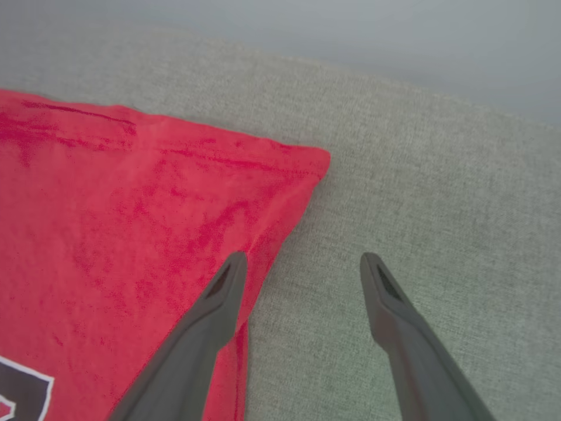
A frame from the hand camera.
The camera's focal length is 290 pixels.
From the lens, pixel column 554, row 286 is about 13.5 cm away.
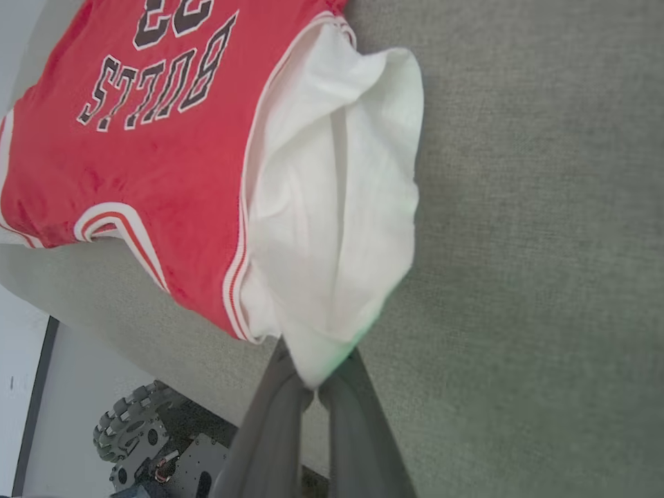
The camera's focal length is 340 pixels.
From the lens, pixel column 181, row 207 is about 18.7 cm away.
